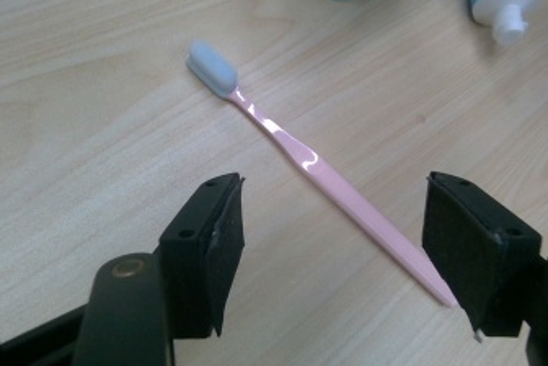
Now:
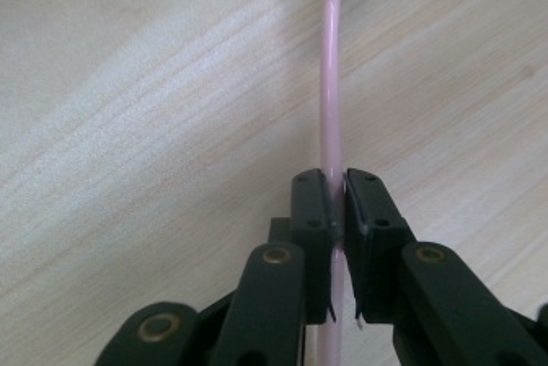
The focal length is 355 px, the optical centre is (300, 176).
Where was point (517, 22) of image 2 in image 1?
[407, 87]
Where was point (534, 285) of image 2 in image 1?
hidden
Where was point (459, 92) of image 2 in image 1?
[375, 130]
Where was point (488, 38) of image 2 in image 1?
[390, 96]
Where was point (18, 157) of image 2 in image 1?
[63, 168]
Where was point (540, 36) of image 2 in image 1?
[424, 96]
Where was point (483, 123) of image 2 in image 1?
[396, 150]
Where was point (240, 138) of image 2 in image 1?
[224, 157]
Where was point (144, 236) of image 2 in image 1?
[150, 228]
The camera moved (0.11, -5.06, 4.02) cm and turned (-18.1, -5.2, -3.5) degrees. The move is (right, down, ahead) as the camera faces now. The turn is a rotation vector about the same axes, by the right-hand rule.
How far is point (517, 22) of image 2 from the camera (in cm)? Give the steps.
Match in image 1: (407, 87)
Lens distortion: small
With the camera's turn undone = (407, 87) rotated by (18.1, 5.2, 3.5) degrees = (472, -44)
Shift in y = -44 − 22 = -66 px
Pixels from centre = -44 − 176 = -220 px
Depth = (focal length × move down − pixels from centre × move ahead) / shift = (355 × (-5.06) − (-220) × 4.02) / (-66) = (-1796.3 − (-884.4)) / (-66) = -911.9 / (-66) = 13.8 cm
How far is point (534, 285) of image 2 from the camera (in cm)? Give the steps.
Match in image 1: hidden, so can't triangulate
Estimated depth ≈ 15.4 cm
